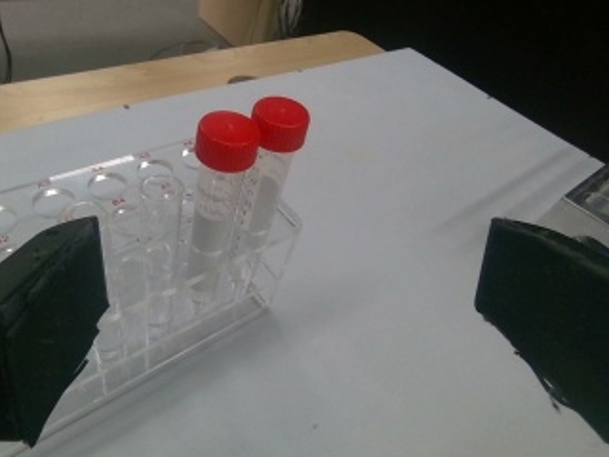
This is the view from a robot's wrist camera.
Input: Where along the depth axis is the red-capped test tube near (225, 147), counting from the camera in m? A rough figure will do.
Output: around 0.13 metres
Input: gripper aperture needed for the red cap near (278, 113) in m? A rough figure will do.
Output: around 0.02 metres
